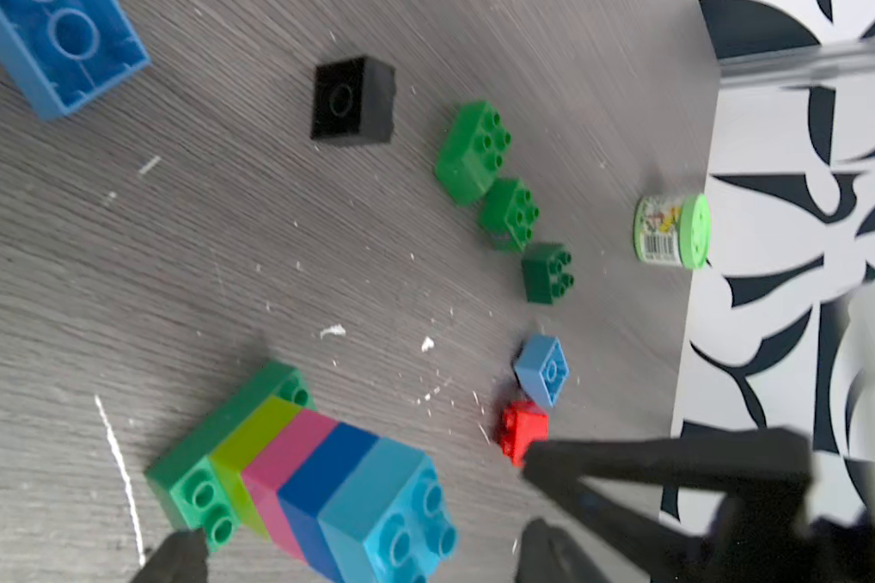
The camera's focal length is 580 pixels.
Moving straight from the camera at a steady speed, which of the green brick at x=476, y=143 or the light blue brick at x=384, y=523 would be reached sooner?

the light blue brick

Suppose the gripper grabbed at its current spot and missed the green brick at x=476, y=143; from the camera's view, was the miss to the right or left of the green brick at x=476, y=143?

left

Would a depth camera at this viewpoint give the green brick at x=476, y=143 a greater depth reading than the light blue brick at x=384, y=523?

yes

